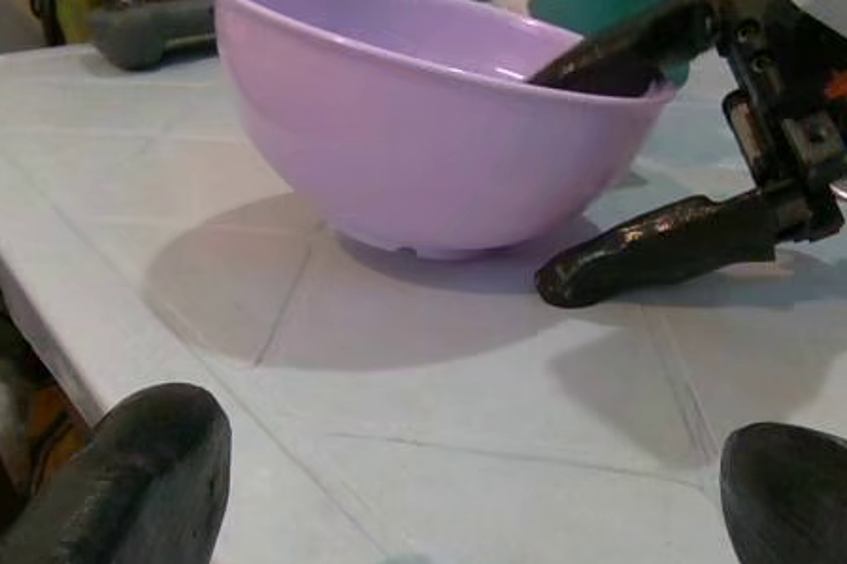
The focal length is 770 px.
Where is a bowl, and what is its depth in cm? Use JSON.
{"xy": [385, 99], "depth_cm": 18.8}
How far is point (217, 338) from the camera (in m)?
0.217
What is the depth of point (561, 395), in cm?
19.2
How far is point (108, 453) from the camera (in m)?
0.076
